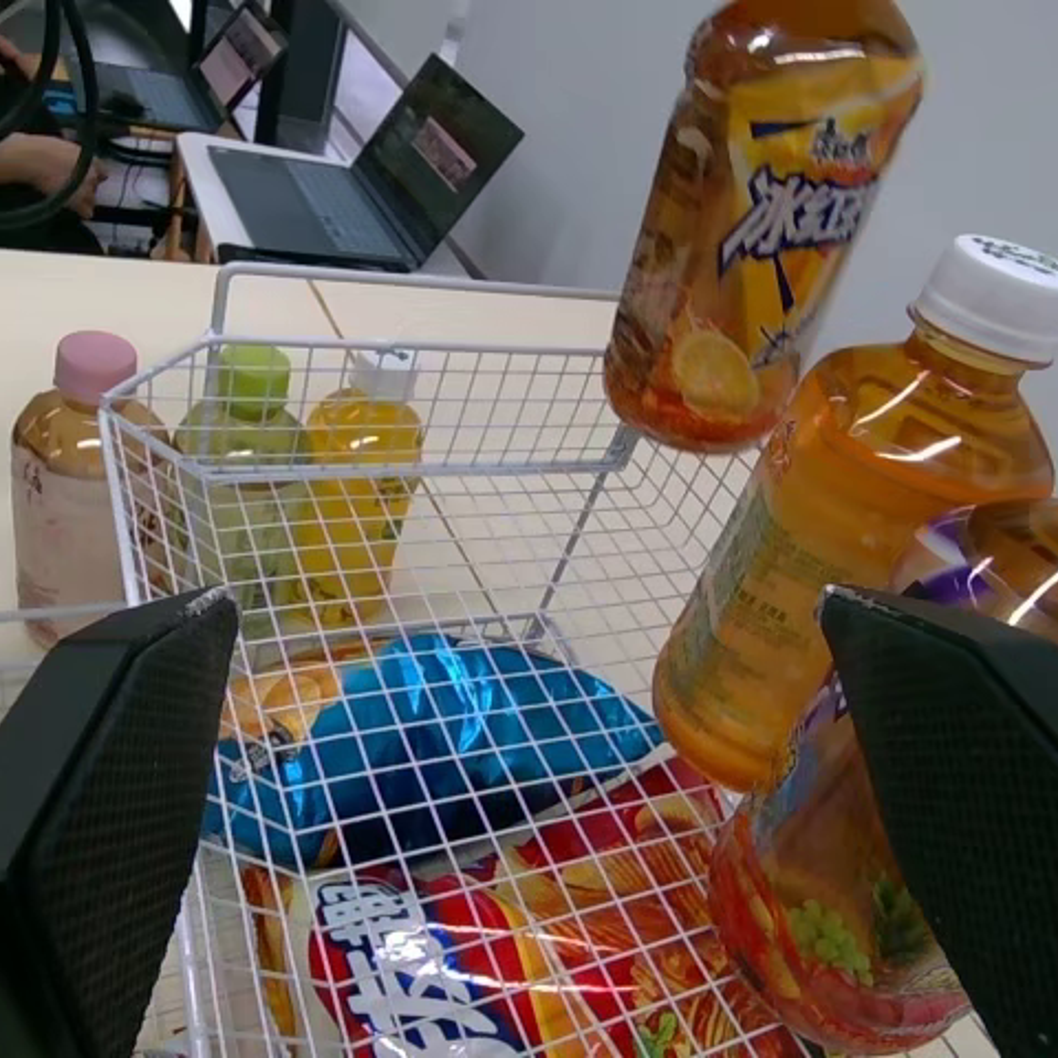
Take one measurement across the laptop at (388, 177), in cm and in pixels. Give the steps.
Real size ≈ 34.3 cm
Edges: (250, 236), (514, 125)
Apparent size = sqrt((514 - 250)^2 + (236 - 125)^2) = 286 px
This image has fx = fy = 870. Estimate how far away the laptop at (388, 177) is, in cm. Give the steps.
Depth = focal length * real size / apparent size = 870 * 34.3 / 286 = 104.3 cm
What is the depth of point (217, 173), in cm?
111.9
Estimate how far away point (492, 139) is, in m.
1.042
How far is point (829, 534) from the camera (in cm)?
19.4
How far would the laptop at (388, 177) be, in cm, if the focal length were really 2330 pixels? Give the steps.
Depth = focal length * real size / apparent size = 2330 * 34.3 / 286 = 279.4 cm
